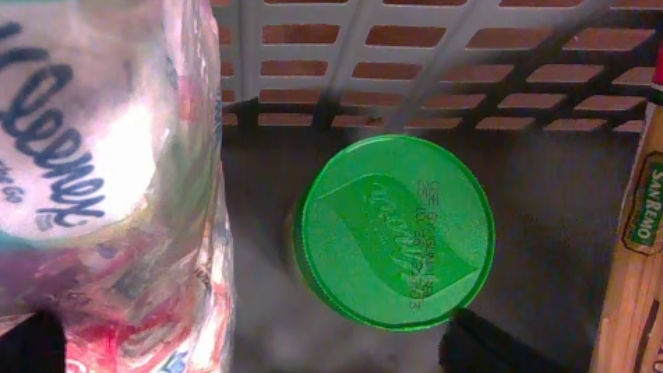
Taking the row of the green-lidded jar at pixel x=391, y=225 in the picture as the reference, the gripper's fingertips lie below it.
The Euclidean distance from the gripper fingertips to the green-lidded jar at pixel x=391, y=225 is 6.7 cm.
